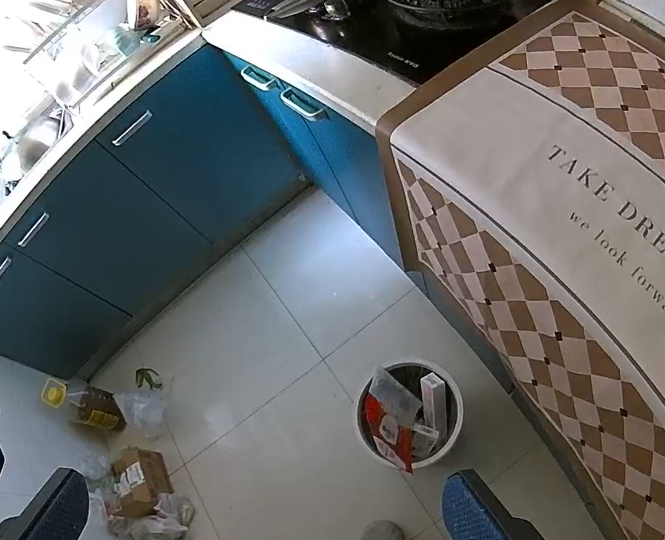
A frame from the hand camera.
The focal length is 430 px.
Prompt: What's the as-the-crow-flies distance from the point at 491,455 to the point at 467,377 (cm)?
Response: 22.4 cm

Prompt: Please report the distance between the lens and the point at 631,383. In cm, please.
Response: 34.5 cm

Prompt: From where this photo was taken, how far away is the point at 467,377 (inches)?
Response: 43.8 in

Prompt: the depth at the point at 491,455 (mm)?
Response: 988 mm

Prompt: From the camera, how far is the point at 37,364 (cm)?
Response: 129.6 cm

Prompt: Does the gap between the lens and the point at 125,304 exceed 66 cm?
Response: yes

